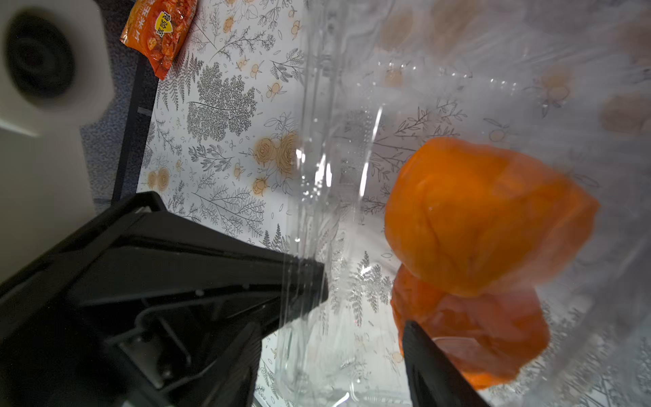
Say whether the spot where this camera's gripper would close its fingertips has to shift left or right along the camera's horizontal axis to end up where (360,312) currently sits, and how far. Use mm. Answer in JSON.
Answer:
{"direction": "right", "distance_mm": 27}

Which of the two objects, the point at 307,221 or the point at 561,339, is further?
the point at 307,221

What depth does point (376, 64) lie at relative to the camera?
20.2 cm

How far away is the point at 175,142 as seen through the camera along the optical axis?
37.2 cm

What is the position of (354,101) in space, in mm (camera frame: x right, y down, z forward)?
(24, -90, 212)

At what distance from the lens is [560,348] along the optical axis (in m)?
0.14

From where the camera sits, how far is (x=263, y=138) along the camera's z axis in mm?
269

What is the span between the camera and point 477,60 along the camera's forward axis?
163 millimetres

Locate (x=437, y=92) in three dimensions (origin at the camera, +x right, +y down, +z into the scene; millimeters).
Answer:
(84, -81, 176)

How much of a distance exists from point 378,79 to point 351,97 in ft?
0.09

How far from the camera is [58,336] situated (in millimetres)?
63

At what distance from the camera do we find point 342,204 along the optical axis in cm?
21.2

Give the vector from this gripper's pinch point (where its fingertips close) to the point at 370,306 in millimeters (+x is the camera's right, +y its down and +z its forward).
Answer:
(36, 30, 100)

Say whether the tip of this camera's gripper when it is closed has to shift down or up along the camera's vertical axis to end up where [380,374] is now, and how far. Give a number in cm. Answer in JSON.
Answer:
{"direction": "down", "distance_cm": 8.0}

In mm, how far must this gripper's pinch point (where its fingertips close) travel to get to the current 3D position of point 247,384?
34

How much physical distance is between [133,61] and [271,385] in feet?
1.83

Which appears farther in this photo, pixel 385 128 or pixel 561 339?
pixel 385 128

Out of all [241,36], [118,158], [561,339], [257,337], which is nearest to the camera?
[257,337]

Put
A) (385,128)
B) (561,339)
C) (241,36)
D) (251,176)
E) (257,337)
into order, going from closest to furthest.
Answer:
1. (257,337)
2. (561,339)
3. (385,128)
4. (251,176)
5. (241,36)

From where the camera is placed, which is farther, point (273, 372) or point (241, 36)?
point (241, 36)

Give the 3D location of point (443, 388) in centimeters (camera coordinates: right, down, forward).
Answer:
(3.2, 4.8, 6.4)

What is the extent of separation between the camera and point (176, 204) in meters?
0.36

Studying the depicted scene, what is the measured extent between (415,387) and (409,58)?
20.6 cm

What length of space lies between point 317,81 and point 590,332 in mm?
266

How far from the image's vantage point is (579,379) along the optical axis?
0.13 metres

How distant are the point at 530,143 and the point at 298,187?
18.7 centimetres

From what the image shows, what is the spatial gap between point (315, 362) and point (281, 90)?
0.878ft
